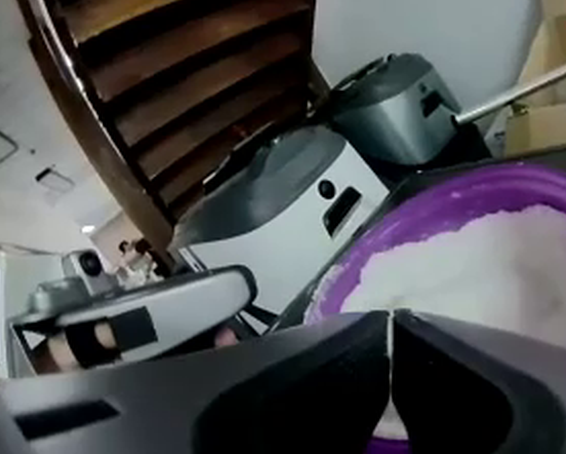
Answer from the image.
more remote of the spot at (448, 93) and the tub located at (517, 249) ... The spot at (448, 93).
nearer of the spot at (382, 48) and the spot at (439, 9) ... The spot at (439, 9).
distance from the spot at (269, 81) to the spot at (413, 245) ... 78.0 inches.
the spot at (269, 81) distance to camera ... 76.1 inches.
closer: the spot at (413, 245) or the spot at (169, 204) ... The spot at (413, 245).
